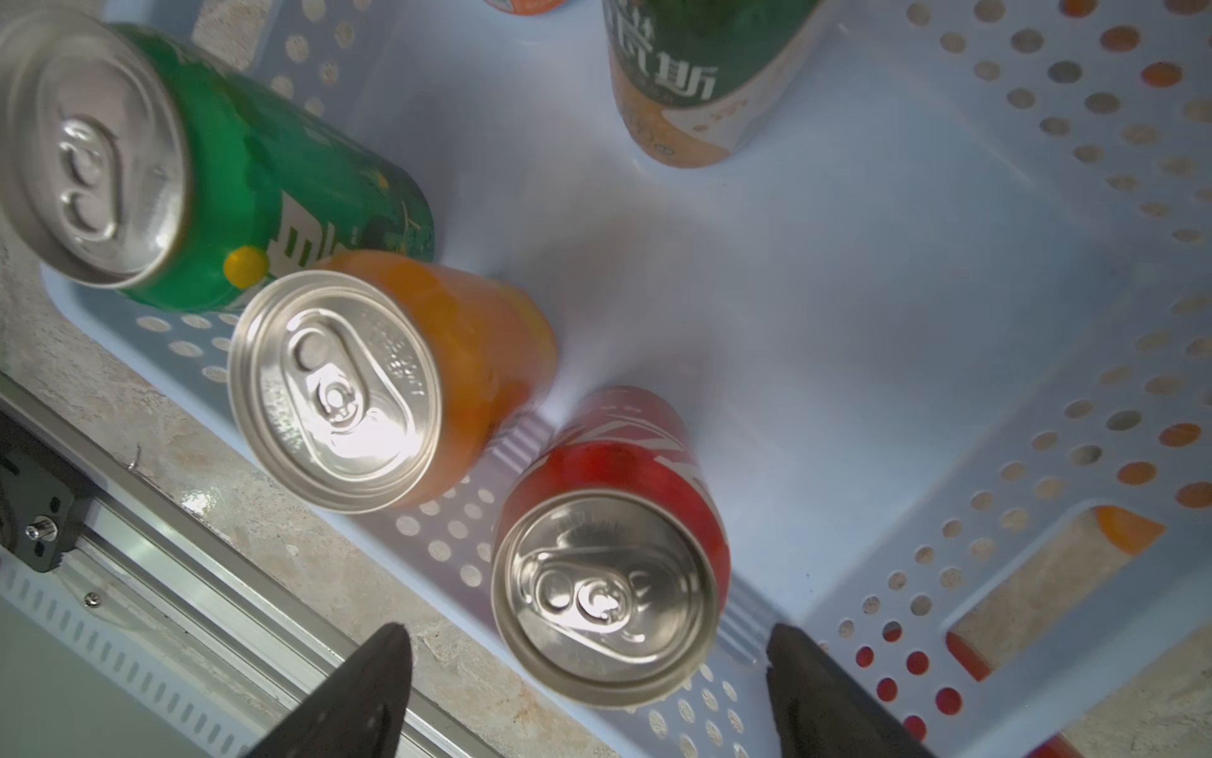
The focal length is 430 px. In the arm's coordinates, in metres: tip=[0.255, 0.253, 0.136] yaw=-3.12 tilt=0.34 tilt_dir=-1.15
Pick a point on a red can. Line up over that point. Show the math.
Red can: at (610, 551)
Going straight down, the gripper lands at: (596, 616)
Error right in the picture ≈ 0.003 m
Error up in the picture ≈ 0.016 m
Picture right, in the arm's axes = (cos(yaw), sin(yaw)) = (cos(-3.12), sin(-3.12)) = (-1.000, -0.022)
Picture up, in the arm's axes = (-sin(yaw), cos(yaw)) = (0.022, -1.000)
Move = error right · picture right + error up · picture up = 0.003 · (-1.000, -0.022) + 0.016 · (0.022, -1.000) = (-0.003, -0.016) m
Target = tip + move = (0.255, 0.253) + (-0.003, -0.016) = (0.252, 0.237) m
Distance to move = √((-0.003)² + (-0.016)²) = 0.016 m
Lined up to begin with (within 0.02 m)? 0.016 < 0.02, so yes
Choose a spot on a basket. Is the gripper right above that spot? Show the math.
Basket: at (1081, 196)
Going straight down, the gripper lands at: (596, 616)
Error right in the picture ≈ 0.167 m
Error up in the picture ≈ 0.110 m
Picture right, in the arm's axes = (cos(yaw), sin(yaw)) = (cos(-3.12), sin(-3.12)) = (-1.000, -0.022)
Picture up, in the arm's axes = (-sin(yaw), cos(yaw)) = (0.022, -1.000)
Move = error right · picture right + error up · picture up = 0.167 · (-1.000, -0.022) + 0.110 · (0.022, -1.000) = (-0.165, -0.114) m
Target = tip + move = (0.255, 0.253) + (-0.165, -0.114) = (0.090, 0.139) m
Distance to move = √((-0.165)² + (-0.114)²) = 0.201 m
Lined up (within 0.02 m)? 0.201 ≥ 0.02, so no
